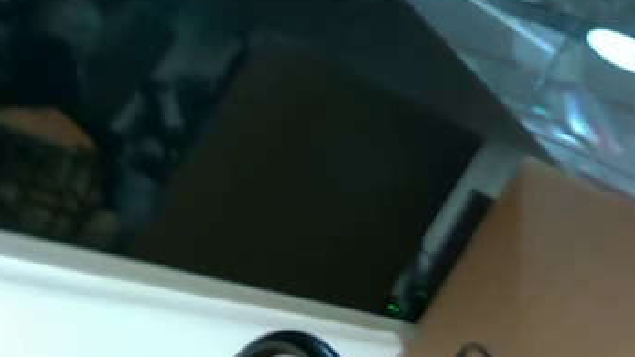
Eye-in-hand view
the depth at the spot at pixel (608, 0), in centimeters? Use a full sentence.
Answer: The spot at pixel (608, 0) is at a depth of 185.5 centimeters.
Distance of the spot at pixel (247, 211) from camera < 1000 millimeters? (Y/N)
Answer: Y
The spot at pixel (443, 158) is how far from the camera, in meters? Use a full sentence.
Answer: The camera sees the spot at pixel (443, 158) at a depth of 1.030 meters.
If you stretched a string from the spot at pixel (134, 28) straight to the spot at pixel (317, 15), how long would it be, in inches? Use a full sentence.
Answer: distance from the spot at pixel (134, 28) to the spot at pixel (317, 15) is roughly 9.1 inches
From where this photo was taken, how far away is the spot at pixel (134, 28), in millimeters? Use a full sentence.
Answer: In this image, the depth of the spot at pixel (134, 28) is roughly 638 millimeters.
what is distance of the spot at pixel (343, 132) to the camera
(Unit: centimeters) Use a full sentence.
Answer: The distance between the lens and the spot at pixel (343, 132) is 85.7 centimeters.
